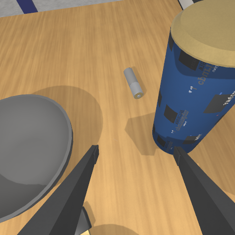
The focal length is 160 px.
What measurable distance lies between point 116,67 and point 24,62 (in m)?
0.166

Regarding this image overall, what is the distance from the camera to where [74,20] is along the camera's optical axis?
0.343 m

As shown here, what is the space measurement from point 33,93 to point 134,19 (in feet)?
0.796

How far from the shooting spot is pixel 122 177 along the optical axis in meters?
0.170

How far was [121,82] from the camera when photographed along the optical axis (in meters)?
0.240

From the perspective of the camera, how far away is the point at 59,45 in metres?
0.302

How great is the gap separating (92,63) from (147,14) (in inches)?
6.84

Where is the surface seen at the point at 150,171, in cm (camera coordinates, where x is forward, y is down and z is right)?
(16.9, 5.9, 3.7)

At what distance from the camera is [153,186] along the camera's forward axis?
6.37 inches

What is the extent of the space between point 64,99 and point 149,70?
0.444 feet

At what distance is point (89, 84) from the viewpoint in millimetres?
245

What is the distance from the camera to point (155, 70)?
245 mm

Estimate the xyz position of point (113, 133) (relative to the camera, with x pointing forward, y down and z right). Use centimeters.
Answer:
(19.8, 2.1, -0.5)

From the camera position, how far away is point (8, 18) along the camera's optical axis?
37.4 cm

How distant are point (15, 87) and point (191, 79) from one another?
267 millimetres

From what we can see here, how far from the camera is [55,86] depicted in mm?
250

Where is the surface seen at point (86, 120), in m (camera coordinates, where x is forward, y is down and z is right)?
(0.212, 0.004, -0.040)
